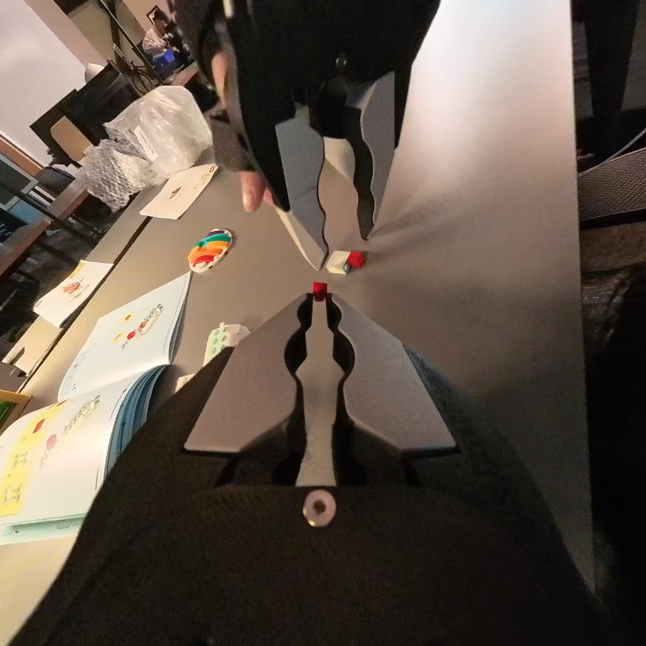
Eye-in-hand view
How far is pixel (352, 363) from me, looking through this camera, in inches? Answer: 3.7 in, roughly.
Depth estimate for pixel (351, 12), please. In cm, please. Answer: Close to 10.6 cm.
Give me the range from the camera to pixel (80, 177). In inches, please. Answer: 20.4 in.
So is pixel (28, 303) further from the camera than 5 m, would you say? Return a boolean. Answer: false
